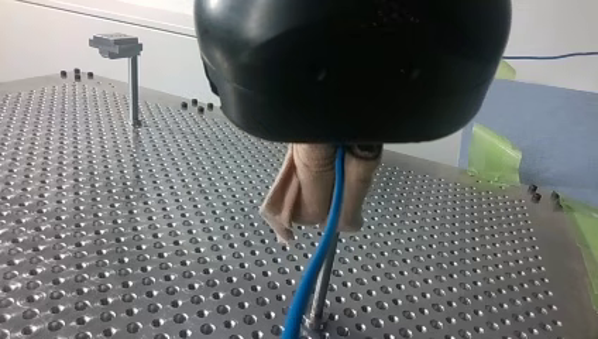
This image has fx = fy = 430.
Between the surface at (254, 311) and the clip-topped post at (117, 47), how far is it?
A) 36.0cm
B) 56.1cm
A
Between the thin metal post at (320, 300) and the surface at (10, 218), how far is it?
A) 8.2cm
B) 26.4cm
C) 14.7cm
B
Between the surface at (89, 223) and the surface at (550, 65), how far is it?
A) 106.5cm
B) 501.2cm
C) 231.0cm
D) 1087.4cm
A
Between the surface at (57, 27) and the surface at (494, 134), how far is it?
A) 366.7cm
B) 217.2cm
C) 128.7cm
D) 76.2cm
C
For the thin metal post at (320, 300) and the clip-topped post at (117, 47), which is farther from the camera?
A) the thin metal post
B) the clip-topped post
B
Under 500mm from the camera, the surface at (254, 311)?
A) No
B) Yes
B
